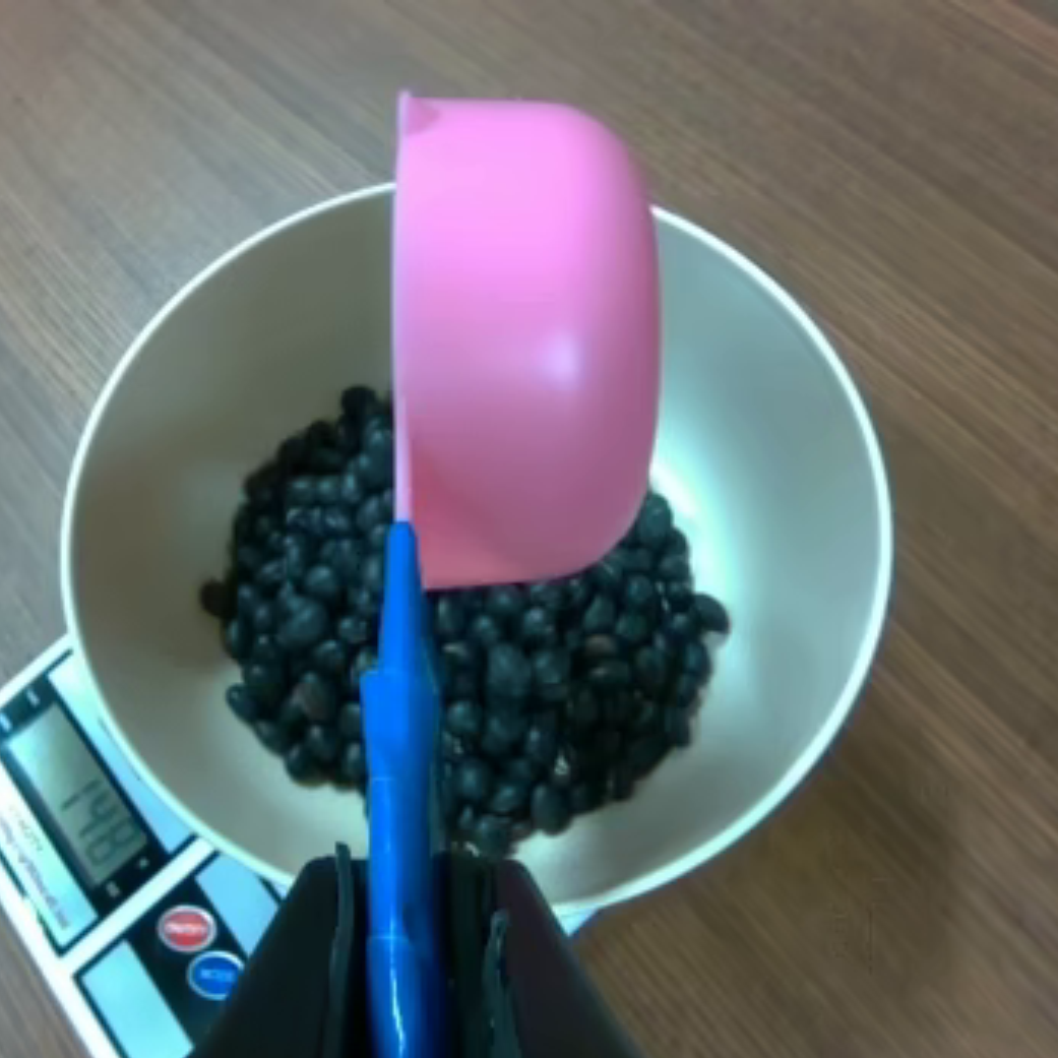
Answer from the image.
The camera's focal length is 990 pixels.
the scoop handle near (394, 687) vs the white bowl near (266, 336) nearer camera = scoop handle
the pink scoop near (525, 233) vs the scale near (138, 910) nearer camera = pink scoop
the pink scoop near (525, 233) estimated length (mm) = 65
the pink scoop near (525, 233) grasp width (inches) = 1.3
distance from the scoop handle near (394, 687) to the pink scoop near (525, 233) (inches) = 2.5
